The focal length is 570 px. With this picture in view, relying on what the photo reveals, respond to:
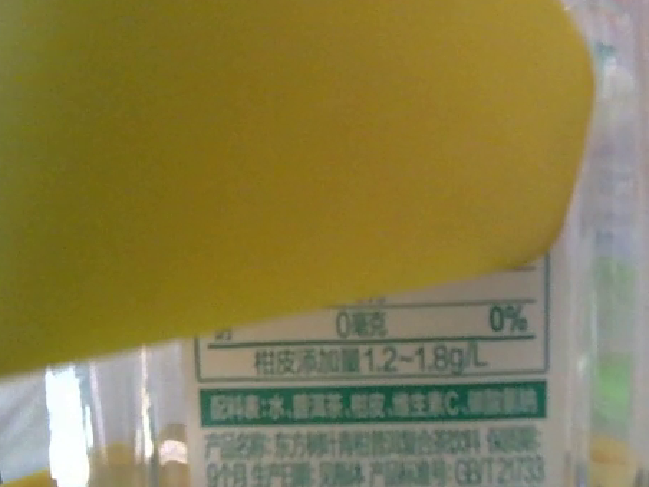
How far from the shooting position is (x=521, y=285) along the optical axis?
48mm

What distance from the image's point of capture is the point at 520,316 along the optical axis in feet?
0.160

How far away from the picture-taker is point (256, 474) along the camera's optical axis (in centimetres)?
5.3

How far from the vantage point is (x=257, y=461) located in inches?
2.09

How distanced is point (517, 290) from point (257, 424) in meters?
0.027

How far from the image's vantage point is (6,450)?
42.5 cm

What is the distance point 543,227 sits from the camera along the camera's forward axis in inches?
1.59

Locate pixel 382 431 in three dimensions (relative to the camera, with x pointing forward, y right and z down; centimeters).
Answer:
(5.2, 0.5, 1.7)

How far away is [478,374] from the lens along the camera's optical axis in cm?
5.0

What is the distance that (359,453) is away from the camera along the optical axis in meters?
0.052

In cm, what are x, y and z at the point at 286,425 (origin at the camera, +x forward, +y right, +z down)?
(5.2, -0.3, 1.7)

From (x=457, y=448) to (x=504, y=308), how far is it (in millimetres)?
14

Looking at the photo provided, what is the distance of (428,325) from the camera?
0.050m

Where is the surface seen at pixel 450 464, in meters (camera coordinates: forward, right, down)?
(0.052, 0.012, 0.021)
